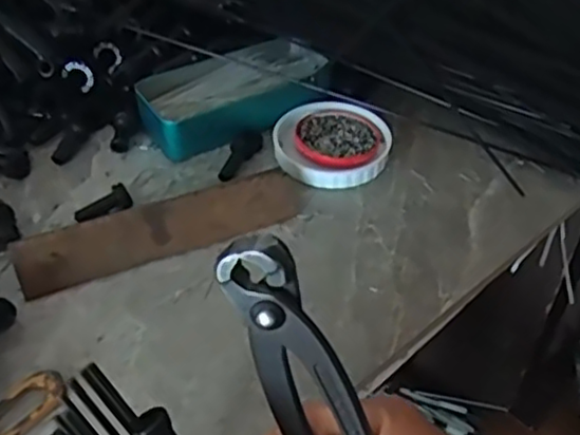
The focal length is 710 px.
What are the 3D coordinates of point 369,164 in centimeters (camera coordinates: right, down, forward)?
(5.9, -4.0, 53.1)

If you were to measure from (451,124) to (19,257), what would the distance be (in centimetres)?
32.9

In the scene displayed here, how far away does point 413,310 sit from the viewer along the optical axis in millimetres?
440

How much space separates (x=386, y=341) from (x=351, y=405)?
0.554 feet

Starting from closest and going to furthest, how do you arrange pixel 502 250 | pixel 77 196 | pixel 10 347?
1. pixel 10 347
2. pixel 502 250
3. pixel 77 196

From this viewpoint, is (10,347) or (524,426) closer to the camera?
(10,347)

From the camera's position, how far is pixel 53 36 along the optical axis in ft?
1.938

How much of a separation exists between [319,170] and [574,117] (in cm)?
18.6

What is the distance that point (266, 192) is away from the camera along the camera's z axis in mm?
497

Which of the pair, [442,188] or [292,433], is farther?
[442,188]

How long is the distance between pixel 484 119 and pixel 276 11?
8.09 inches

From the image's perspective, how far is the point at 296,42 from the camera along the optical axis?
1.972 feet

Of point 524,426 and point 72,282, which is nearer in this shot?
point 72,282

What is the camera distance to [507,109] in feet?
1.718

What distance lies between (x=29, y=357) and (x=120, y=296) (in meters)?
0.064

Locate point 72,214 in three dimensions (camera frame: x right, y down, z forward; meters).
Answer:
(-0.152, -0.002, 0.506)

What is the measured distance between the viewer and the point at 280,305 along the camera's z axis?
0.245 m

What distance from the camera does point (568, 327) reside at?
3.693ft

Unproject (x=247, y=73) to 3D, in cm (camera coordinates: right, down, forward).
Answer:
(-3.5, -11.9, 59.1)

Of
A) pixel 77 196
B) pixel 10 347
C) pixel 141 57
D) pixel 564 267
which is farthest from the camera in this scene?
pixel 564 267

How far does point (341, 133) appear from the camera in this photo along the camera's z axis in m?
0.563

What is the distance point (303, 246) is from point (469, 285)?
11.2 cm

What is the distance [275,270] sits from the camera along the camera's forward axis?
23.9 centimetres
